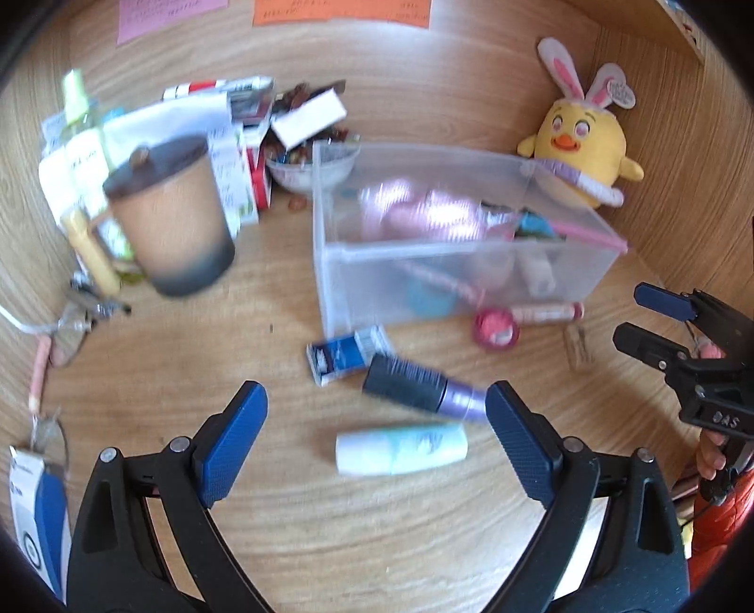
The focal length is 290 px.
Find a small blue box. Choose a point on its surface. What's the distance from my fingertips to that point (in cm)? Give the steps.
Where the fingertips would meet: pixel (376, 380), depth: about 13.1 cm
Small blue box: pixel (349, 354), depth: about 18.0 cm
Ahead = object depth - fingertip depth = 18.0 - 13.1 = 4.9 cm
Right of the fingertips: about -1.7 cm
Down from the fingertips: about -0.4 cm
Total distance = sqrt(ahead^2 + right^2 + down^2) = sqrt(4.9^2 + (-1.7)^2 + (-0.4)^2) = 5.2 cm
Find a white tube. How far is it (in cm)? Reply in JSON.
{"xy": [402, 454], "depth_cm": 13.5}
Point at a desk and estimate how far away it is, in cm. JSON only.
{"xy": [377, 542], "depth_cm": 11.3}
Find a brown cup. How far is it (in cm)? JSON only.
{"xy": [170, 222], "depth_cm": 15.3}
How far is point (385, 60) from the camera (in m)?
0.261
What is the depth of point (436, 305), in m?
0.195
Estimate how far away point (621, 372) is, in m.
0.184
